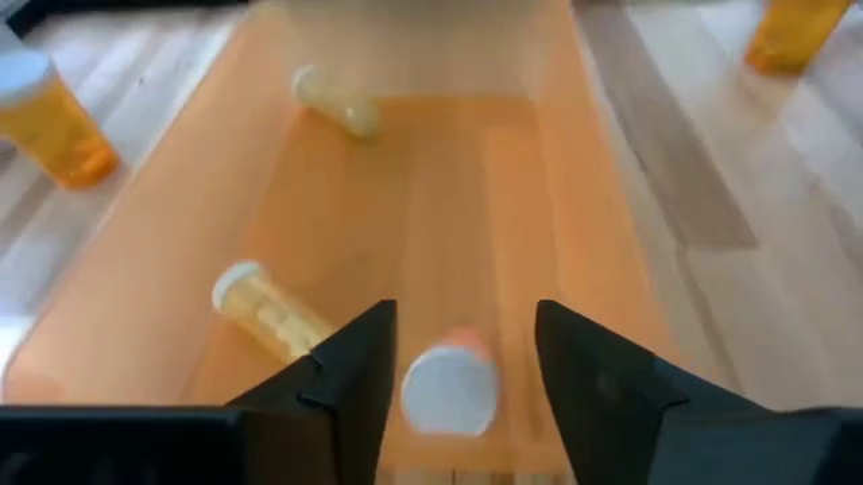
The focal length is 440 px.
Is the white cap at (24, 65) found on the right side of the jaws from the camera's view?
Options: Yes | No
No
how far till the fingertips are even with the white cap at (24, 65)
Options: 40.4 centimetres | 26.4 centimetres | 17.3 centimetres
17.3 centimetres
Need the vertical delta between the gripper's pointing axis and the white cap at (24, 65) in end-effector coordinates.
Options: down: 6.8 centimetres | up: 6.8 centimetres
up: 6.8 centimetres
